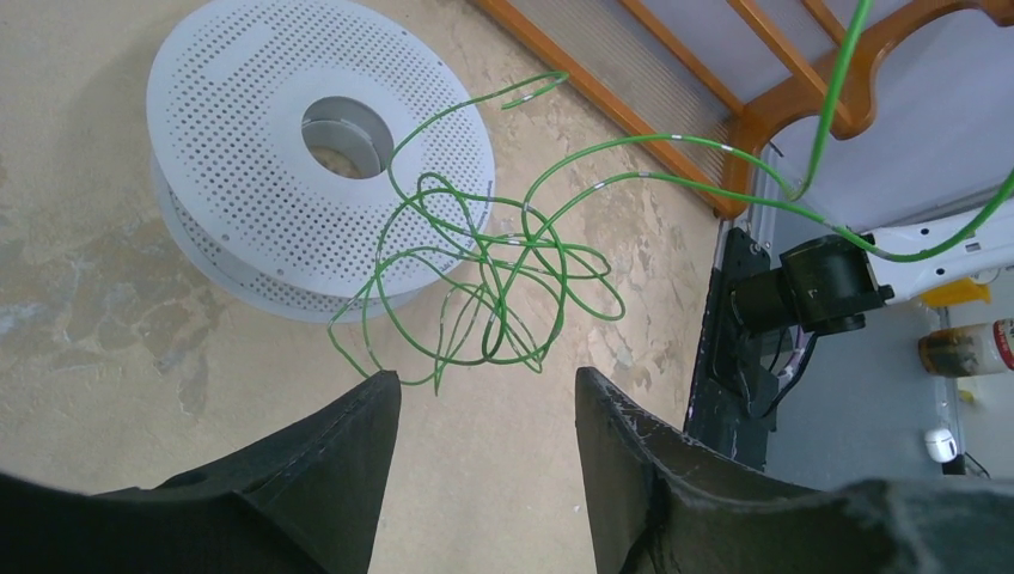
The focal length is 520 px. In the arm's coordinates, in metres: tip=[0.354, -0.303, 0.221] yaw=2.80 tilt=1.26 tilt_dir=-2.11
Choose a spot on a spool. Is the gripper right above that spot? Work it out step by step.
Spool: at (293, 83)
Going straight down, the gripper lands at: (326, 437)
Gap right in the picture ≈ -0.059 m
Gap up in the picture ≈ 0.188 m
Picture right, in the arm's axes = (cos(yaw), sin(yaw)) = (cos(2.80), sin(2.80)) = (-0.942, 0.335)
Picture up, in the arm's axes = (-sin(yaw), cos(yaw)) = (-0.335, -0.942)
Move = gap right · picture right + gap up · picture up = -0.059 · (-0.942, 0.335) + 0.188 · (-0.335, -0.942) = (-0.007, -0.197) m
Goal = tip + move = (0.354, -0.303) + (-0.007, -0.197) = (0.347, -0.500) m
Distance to move = √((-0.007)² + (-0.197)²) = 0.197 m
Lined up (within 0.02 m)? 0.197 ≥ 0.02, so no
